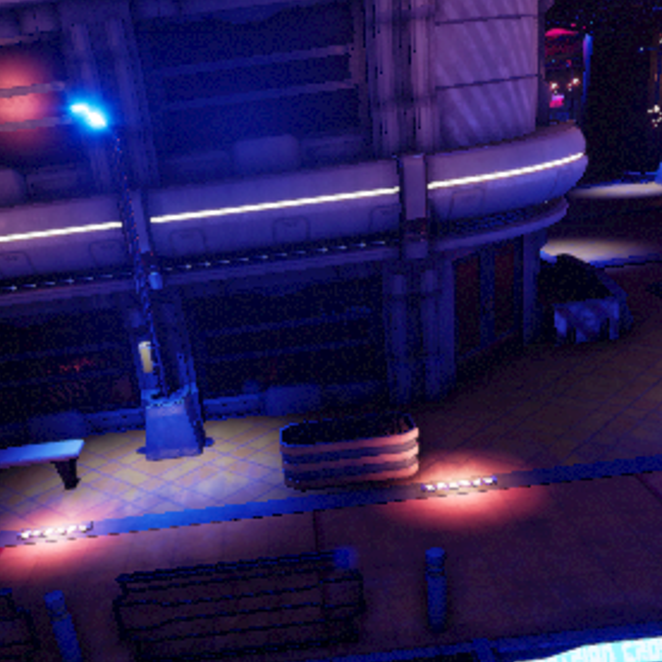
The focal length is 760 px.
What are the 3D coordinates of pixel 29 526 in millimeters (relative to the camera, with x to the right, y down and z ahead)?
(-4963, 3247, 11956)

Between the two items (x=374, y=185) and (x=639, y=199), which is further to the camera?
(x=639, y=199)

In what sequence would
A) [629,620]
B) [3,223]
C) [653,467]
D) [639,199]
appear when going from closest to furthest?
[629,620]
[653,467]
[3,223]
[639,199]

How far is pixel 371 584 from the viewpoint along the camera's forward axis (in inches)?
379

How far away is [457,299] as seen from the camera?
16.1m

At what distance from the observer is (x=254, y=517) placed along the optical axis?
11590 mm

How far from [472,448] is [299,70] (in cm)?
729

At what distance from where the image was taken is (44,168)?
47.1 feet

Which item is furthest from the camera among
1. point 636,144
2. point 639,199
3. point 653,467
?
point 636,144

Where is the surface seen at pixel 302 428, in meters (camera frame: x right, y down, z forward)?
(-0.51, 1.73, 12.83)

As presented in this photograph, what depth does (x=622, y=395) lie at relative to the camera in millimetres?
14982

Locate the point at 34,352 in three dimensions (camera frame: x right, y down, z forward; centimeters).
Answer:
(-598, 51, 1522)

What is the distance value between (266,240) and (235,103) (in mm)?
2520

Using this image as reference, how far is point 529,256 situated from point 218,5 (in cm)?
839

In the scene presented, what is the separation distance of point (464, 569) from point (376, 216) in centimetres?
661

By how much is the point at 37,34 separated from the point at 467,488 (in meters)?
10.5

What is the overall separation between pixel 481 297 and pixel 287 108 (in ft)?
18.3

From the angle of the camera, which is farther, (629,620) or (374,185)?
(374,185)

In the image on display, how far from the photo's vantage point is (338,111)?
14664 mm

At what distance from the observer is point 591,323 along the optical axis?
18200 mm

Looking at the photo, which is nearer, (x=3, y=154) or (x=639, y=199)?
(x=3, y=154)

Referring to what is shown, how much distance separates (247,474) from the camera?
13.1 meters

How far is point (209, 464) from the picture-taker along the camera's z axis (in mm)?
13650
